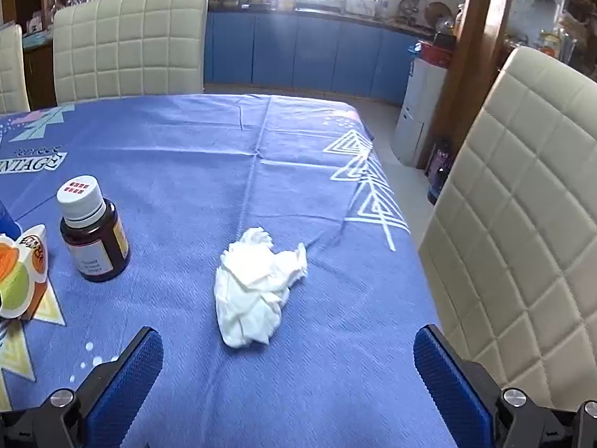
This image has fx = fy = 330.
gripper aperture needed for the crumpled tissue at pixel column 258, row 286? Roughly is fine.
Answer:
45 mm.
